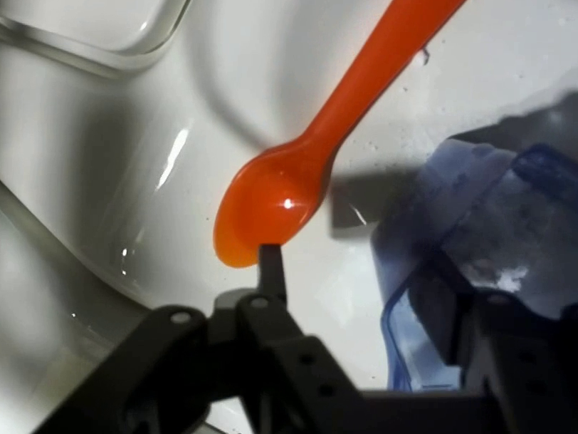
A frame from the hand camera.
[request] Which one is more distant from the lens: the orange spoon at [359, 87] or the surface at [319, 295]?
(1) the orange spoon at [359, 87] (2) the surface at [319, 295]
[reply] 2
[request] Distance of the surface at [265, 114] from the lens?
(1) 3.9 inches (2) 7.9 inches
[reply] 2
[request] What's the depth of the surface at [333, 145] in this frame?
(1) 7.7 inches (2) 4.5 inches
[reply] 1
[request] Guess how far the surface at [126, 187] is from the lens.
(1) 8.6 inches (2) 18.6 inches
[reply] 1
